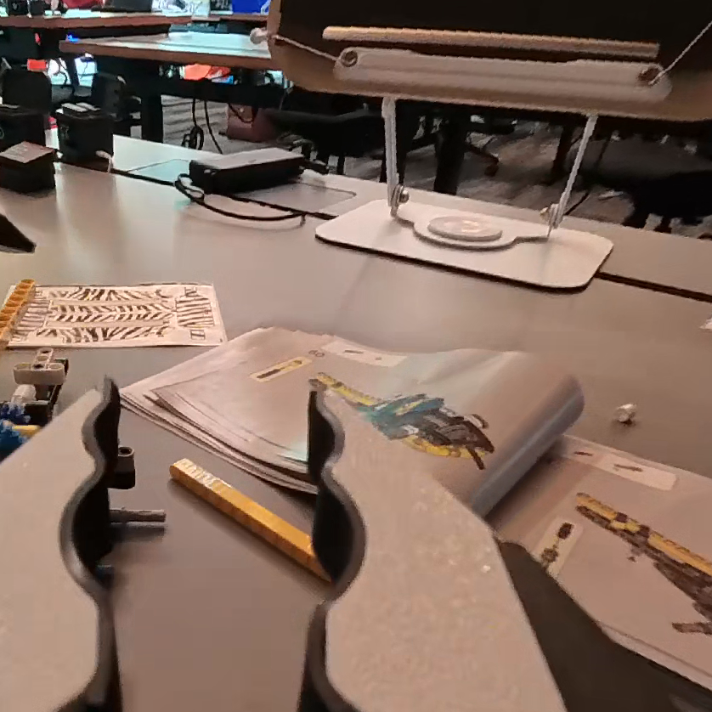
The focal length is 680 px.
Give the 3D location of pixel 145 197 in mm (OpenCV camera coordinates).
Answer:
(-223, -160, 707)

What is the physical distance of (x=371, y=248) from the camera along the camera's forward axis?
1.982 ft

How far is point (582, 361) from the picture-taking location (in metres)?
0.450

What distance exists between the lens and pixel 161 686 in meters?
0.191

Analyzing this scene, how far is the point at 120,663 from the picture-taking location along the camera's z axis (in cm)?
19.5

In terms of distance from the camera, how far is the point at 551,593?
0.286ft

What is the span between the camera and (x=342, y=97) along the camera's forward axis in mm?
2171

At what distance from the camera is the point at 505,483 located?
11.27 inches

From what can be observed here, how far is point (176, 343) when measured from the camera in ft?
1.338

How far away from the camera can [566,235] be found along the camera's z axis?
0.685 m
